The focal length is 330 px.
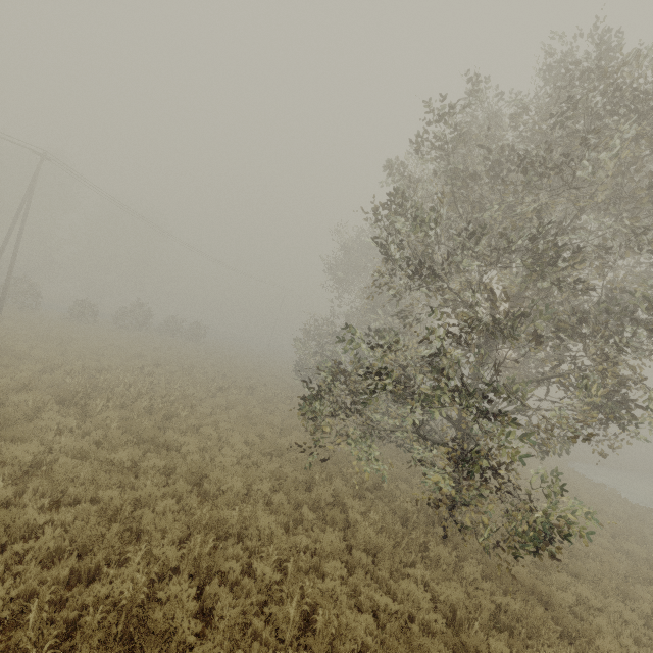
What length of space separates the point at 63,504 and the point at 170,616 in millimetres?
4024

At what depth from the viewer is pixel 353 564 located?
24.1 feet

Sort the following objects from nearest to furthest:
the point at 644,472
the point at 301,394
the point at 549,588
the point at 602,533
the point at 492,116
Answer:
the point at 549,588
the point at 492,116
the point at 602,533
the point at 301,394
the point at 644,472

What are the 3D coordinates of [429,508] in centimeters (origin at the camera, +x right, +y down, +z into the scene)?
(332, 590, 1057)

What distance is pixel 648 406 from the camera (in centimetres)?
695

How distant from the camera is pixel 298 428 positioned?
1628cm

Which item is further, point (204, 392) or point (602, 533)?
point (204, 392)

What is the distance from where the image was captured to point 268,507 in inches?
344

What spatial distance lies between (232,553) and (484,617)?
5198mm

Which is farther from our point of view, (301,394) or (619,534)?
(301,394)

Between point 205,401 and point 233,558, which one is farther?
point 205,401

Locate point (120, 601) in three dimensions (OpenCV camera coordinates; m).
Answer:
(-3.06, 4.10, 4.86)

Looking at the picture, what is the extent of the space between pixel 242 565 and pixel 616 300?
9.42 metres

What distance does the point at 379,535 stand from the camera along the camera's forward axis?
815cm

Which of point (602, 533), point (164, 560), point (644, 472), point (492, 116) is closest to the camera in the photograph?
point (164, 560)

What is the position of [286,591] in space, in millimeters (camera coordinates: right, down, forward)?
(-673, 4419, 5449)

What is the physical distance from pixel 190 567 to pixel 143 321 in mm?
33279

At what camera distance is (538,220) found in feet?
22.8

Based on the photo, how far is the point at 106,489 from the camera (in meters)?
7.19

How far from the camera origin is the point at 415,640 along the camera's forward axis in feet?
17.9
